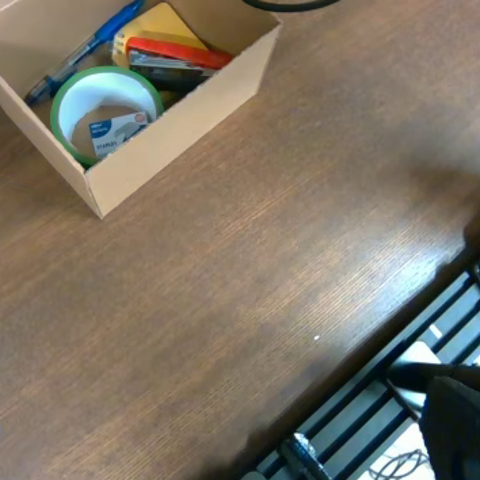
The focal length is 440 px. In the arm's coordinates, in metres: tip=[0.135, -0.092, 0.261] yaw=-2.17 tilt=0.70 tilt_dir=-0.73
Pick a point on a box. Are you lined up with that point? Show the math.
Box: pixel (18, 34)
Spot straight below the gripper: (175, 364)
Gap right in the picture ≈ -0.128 m
Gap up in the picture ≈ 0.243 m
Picture right, in the arm's axes = (cos(yaw), sin(yaw)) = (cos(-2.17), sin(-2.17)) = (-0.564, -0.826)
Picture up, in the arm's axes = (-sin(yaw), cos(yaw)) = (0.826, -0.564)
Move = gap right * picture right + gap up * picture up = -0.128 * (-0.564, -0.826) + 0.243 * (0.826, -0.564) = (0.273, -0.031) m
Goal = tip + move = (0.135, -0.092) + (0.273, -0.031) = (0.408, -0.123) m
Distance to move = sqrt(0.273^2 + (-0.031)^2) = 0.275 m
Lined up (within 0.02 m)? 0.275 >= 0.02, so no
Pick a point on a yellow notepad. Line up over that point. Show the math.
Yellow notepad: pixel (160, 26)
Spot straight below the gripper: (175, 364)
Gap right in the picture ≈ -0.023 m
Gap up in the picture ≈ 0.307 m
Picture right, in the arm's axes = (cos(yaw), sin(yaw)) = (cos(-2.17), sin(-2.17)) = (-0.564, -0.826)
Picture up, in the arm's axes = (-sin(yaw), cos(yaw)) = (0.826, -0.564)
Move = gap right * picture right + gap up * picture up = -0.023 * (-0.564, -0.826) + 0.307 * (0.826, -0.564) = (0.267, -0.154) m
Goal = tip + move = (0.135, -0.092) + (0.267, -0.154) = (0.402, -0.246) m
Distance to move = sqrt(0.267^2 + (-0.154)^2) = 0.308 m
Lined up before the move (within 0.02 m)? 0.308 >= 0.02, so no
